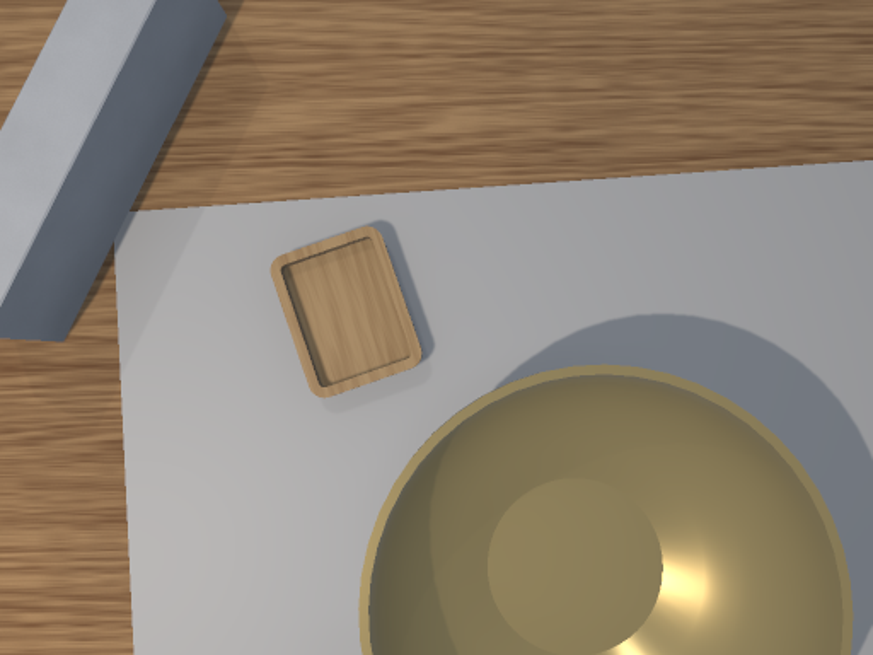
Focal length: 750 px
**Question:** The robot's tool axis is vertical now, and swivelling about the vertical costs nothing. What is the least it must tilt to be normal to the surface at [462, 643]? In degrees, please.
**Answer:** About 36 degrees

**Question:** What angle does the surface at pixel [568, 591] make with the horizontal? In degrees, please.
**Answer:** About 0 degrees

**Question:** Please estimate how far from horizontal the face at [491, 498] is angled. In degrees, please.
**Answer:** About 30 degrees

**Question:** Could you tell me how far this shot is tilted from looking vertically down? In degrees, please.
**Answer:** About 3 degrees

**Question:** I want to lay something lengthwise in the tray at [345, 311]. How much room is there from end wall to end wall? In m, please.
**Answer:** About 0.066 m

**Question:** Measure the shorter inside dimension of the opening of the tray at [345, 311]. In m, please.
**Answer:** About 0.049 m

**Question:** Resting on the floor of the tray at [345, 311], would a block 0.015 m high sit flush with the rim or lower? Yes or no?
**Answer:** No

